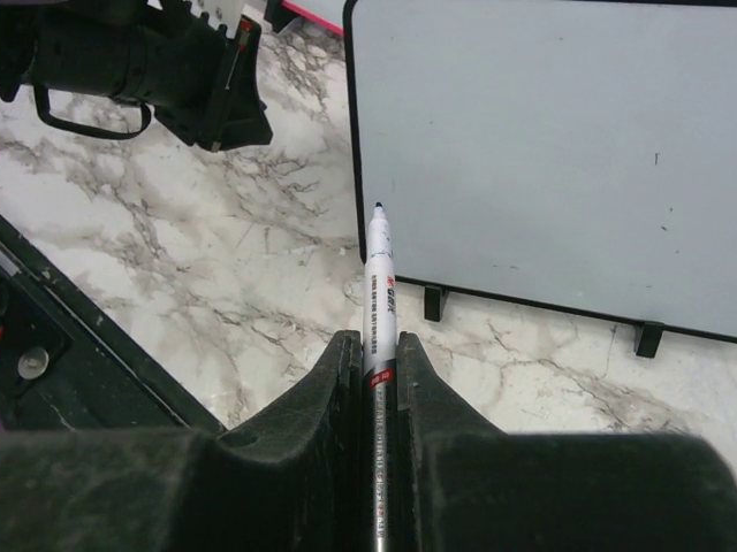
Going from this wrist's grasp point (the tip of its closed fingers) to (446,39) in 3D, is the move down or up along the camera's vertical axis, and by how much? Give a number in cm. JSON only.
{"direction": "up", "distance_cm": 15.6}

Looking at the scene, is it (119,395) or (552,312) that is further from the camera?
(119,395)

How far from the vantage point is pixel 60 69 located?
285mm

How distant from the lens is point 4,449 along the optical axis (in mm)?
35

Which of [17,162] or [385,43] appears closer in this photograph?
[385,43]

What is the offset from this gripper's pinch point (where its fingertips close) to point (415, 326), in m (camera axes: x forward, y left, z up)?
(0.261, -0.035, -0.021)

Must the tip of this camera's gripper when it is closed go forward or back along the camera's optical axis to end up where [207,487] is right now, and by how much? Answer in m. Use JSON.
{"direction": "back", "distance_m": 0.116}

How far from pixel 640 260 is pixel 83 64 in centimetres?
36.1

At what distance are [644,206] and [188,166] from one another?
1.369 feet

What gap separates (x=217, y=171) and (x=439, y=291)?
0.265m

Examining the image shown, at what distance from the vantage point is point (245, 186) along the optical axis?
49.0 cm

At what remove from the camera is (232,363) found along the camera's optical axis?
43.4cm

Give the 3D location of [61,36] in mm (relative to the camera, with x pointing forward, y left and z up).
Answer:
(275, 163, 128)

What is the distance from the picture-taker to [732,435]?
0.333m

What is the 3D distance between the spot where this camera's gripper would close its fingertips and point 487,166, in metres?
0.207

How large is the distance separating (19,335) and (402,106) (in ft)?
1.376

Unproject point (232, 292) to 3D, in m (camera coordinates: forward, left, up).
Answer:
(0.456, 0.121, -0.015)

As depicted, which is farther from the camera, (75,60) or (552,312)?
(552,312)

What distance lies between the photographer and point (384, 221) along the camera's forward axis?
0.180 metres

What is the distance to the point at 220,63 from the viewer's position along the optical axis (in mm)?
352

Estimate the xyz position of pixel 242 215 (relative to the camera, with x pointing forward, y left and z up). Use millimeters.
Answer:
(480, 118, 57)

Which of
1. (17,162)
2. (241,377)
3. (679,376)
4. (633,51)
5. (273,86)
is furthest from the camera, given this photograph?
(17,162)

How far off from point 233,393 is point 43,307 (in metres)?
0.218

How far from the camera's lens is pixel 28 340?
479 mm

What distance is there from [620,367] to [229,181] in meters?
0.386

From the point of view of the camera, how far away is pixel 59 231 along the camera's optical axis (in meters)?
0.522

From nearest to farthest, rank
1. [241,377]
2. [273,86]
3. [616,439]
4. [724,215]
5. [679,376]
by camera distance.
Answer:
[616,439] → [724,215] → [679,376] → [241,377] → [273,86]
